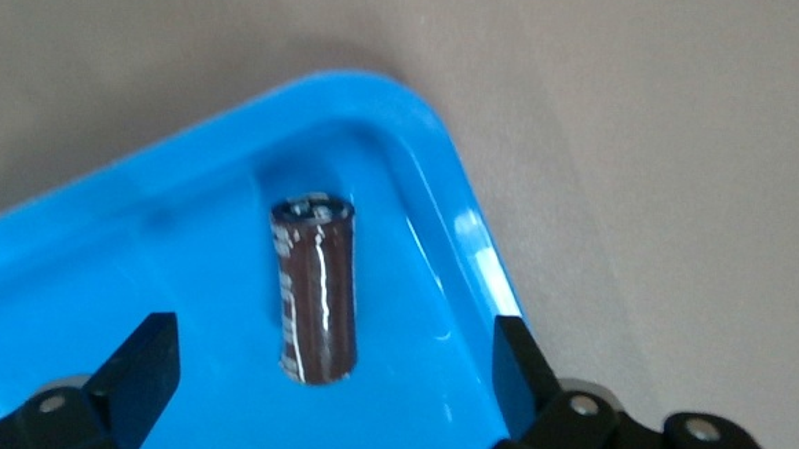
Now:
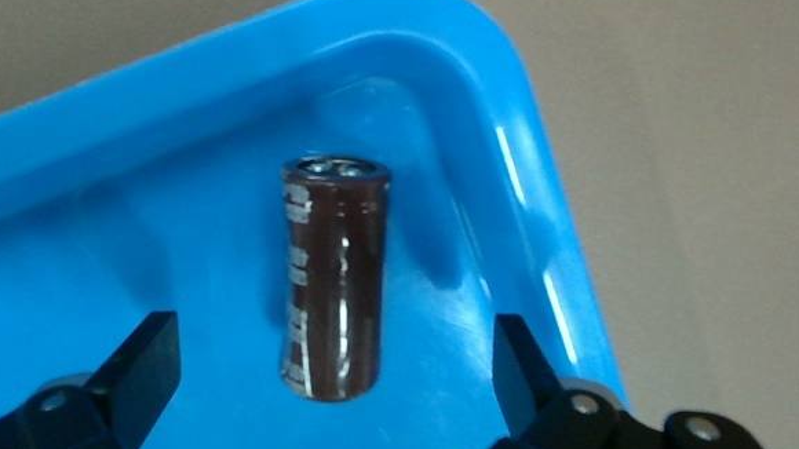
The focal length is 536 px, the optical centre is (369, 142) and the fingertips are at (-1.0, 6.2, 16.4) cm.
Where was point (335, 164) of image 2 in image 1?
[311, 205]
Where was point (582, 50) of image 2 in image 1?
[511, 97]
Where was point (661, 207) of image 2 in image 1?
[586, 219]
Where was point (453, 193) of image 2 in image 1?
[408, 215]
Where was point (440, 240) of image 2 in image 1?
[400, 254]
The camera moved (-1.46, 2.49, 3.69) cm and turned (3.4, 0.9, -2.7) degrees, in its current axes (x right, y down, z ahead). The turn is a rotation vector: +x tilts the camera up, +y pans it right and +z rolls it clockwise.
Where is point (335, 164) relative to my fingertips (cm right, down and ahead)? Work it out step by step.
Same point in image 1: (311, 205)
Lens distortion: small
Corrected for the turn = (311, 205) rotated by (-3.4, -0.9, 2.7) degrees = (298, 235)
Shift in y = 235 - 164 = 71 px
Pixels from centre = 235 - 142 = 93 px
Depth = (focal length * move down - pixels from centre * move ahead) / shift = (536 * 2.49 - 93 * 3.69) / 71 = (1334.64 - 343.17) / 71 = 991.47 / 71 = 14.0 cm
Right of the camera = (x - centre x) * depth / focal length = (335 - 369) * 14.0 / 536 = -0.9 cm
Down from the camera = (y - centre y) * depth / focal length = (164 - 142) * 14.0 / 536 = 0.6 cm
Offset = (right, down, depth) - fingertips = (-0.9, 0.6, 14.0) - (-1.0, 6.2, 16.4) = (0.1, -5.6, -2.4) cm
Between the fingers? no
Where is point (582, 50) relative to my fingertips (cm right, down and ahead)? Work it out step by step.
Same point in image 1: (511, 97)
Lens distortion: small
Corrected for the turn = (511, 97) rotated by (-3.4, -0.9, 2.7) degrees = (503, 136)
Shift in y = 136 - 50 = 86 px
Pixels from centre = 136 - 142 = -6 px
Depth = (focal length * move down - pixels from centre * move ahead) / shift = (536 * 2.49 - (-6) * 3.69) / 86 = (1334.64 - (-22.14)) / 86 = 1356.78 / 86 = 15.8 cm
Right of the camera = (x - centre x) * depth / focal length = (582 - 369) * 15.8 / 536 = 6.3 cm
Down from the camera = (y - centre y) * depth / focal length = (50 - 142) * 15.8 / 536 = -2.7 cm
Offset = (right, down, depth) - fingertips = (6.3, -2.7, 15.8) - (-1.0, 6.2, 16.4) = (7.3, -8.9, -0.6) cm
Between the fingers? no
